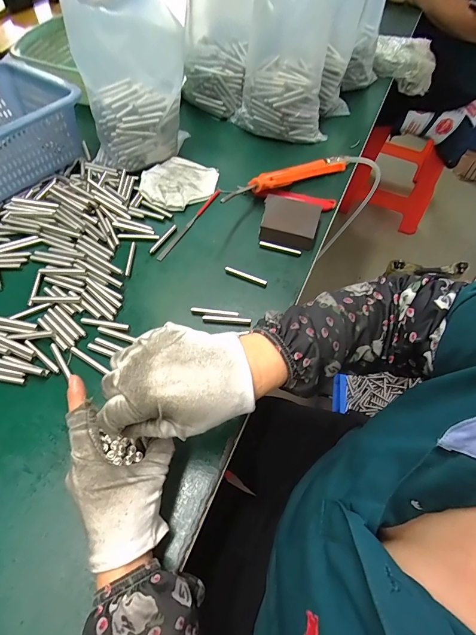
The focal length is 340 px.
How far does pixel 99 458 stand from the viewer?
10.21 inches

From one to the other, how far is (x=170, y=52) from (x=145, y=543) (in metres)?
0.562

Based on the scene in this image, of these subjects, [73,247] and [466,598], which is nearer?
[466,598]

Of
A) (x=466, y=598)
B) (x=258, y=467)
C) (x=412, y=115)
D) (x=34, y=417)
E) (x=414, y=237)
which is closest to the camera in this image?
(x=466, y=598)

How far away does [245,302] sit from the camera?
1.401ft

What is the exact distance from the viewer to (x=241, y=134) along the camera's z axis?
2.119 ft

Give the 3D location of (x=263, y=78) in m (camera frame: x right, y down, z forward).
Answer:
(0.042, -0.398, 0.562)

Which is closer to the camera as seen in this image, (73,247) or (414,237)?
(73,247)

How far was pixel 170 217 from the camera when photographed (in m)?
0.503

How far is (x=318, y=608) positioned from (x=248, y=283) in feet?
1.066

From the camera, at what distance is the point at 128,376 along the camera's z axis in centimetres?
23.6

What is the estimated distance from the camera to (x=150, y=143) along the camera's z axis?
520mm

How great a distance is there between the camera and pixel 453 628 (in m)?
0.149

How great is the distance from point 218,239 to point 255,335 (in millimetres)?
247

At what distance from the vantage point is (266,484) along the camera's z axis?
0.502 meters

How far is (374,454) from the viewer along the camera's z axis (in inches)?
10.07

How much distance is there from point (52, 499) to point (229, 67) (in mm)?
692

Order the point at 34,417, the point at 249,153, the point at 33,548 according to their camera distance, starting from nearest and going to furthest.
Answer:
the point at 33,548
the point at 34,417
the point at 249,153

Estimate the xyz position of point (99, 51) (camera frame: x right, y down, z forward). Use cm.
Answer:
(-18.1, -34.8, 44.0)

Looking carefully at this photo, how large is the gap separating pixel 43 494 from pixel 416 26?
119.0 cm

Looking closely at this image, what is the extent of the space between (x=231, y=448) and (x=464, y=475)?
0.205m

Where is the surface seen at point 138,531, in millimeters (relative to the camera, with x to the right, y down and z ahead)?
(-74, 159, 251)

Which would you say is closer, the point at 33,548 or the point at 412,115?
the point at 33,548
